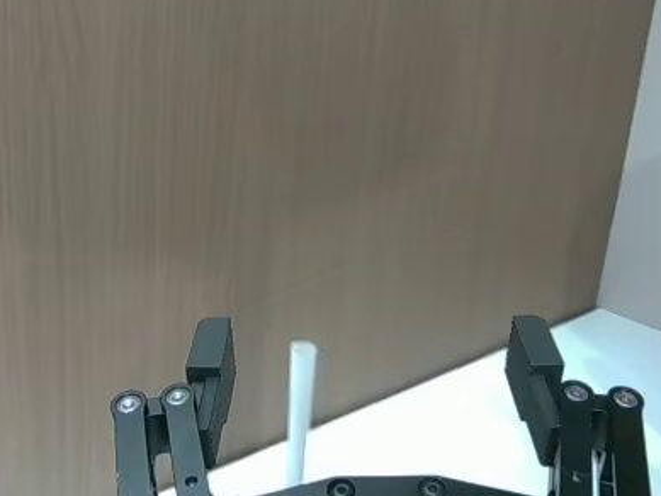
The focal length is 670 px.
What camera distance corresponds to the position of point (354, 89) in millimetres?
478

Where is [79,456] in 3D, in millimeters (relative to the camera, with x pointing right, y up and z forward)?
(-154, -127, 422)

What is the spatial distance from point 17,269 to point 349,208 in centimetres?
24.0

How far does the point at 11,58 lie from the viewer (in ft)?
1.063

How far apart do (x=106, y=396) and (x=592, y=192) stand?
0.581 meters

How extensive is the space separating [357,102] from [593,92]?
34.7 centimetres

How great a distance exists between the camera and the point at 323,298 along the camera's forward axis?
52.5 cm

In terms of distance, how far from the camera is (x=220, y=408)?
16.9 cm

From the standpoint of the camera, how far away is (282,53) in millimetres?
428

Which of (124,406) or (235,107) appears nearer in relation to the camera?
(124,406)

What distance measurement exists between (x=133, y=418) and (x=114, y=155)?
24.7 cm

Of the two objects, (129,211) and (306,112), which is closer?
(129,211)

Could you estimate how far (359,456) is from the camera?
52.6 centimetres

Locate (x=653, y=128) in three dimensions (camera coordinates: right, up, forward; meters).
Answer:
(0.379, 0.140, 0.764)

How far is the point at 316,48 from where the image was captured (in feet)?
1.457

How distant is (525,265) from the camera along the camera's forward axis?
715 millimetres

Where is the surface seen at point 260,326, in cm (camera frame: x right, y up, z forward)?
(-5.0, -5.6, 49.0)

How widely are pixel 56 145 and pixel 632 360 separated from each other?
25.08 inches

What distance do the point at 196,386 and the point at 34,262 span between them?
235 mm

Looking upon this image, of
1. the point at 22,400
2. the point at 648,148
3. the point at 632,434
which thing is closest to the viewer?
the point at 632,434

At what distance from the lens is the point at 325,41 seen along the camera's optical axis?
1.470ft

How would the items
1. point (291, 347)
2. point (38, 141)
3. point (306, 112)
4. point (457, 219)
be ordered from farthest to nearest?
point (457, 219)
point (291, 347)
point (306, 112)
point (38, 141)

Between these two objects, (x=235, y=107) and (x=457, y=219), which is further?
(x=457, y=219)
